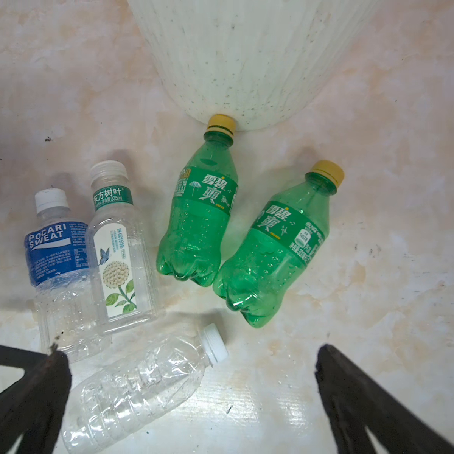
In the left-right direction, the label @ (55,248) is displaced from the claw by 12.6 centimeters left.
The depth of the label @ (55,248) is 24.0 centimeters.
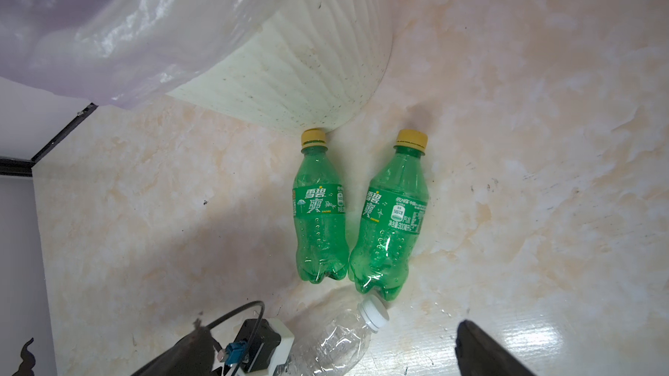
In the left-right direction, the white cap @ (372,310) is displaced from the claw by 4.3 centimeters right.
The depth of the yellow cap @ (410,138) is 24.8 centimeters.
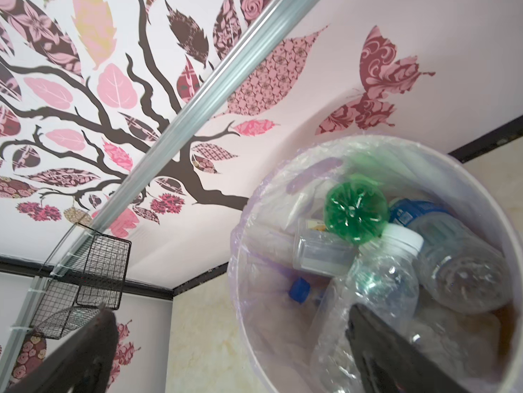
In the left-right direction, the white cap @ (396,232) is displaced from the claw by 15.9 centimeters right.
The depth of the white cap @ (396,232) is 22.6 centimeters.
